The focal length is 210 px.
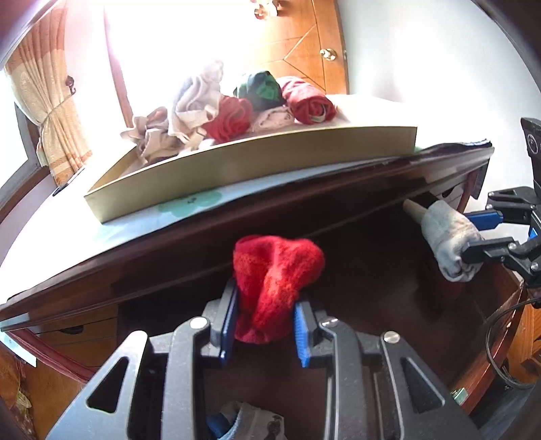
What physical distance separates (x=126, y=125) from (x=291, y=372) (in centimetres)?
125.0

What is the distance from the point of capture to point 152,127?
8.18 inches

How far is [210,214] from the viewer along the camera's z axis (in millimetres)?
120

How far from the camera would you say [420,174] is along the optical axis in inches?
6.42

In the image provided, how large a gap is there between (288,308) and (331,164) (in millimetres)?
108

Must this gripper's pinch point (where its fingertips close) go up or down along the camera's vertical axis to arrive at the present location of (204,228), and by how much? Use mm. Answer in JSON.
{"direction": "up", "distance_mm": 37}

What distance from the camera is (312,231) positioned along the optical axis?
15.3 centimetres

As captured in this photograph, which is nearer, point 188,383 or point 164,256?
point 188,383

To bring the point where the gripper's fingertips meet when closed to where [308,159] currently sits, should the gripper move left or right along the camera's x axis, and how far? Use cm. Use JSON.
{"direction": "right", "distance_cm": 3.2}

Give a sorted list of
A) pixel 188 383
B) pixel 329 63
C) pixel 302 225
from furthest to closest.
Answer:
pixel 329 63, pixel 302 225, pixel 188 383

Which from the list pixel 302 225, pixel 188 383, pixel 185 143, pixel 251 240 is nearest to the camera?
pixel 188 383

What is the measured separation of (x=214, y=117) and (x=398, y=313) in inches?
12.19

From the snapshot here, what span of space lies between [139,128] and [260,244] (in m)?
0.235

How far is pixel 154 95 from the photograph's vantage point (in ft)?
2.991

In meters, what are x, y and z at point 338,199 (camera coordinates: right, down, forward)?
(0.054, -0.024, 0.142)

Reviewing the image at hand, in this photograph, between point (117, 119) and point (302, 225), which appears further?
point (117, 119)

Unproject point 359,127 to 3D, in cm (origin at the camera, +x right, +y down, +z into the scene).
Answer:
(7.1, -7.7, 12.8)

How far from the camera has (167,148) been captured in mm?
218

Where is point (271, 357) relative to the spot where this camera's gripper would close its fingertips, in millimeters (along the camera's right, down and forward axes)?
(7, 92, 52)

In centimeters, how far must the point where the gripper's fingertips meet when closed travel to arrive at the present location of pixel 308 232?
5.2

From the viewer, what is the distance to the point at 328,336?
73mm

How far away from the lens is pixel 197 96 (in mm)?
192

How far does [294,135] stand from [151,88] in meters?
1.288

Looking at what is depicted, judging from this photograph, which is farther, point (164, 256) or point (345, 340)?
point (164, 256)

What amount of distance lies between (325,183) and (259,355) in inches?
6.82

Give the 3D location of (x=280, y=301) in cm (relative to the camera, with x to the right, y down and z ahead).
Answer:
(0.7, 3.3, 9.4)

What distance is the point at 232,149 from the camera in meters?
0.125
